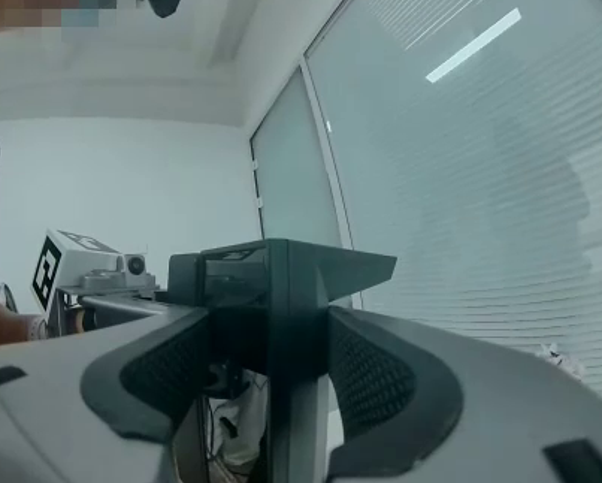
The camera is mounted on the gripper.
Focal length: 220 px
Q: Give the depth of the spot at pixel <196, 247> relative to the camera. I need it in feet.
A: 5.2
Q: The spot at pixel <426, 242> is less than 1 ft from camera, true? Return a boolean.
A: false
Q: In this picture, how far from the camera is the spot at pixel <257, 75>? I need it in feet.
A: 5.0
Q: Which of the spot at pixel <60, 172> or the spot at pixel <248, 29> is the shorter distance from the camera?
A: spot at pixel <60, 172>
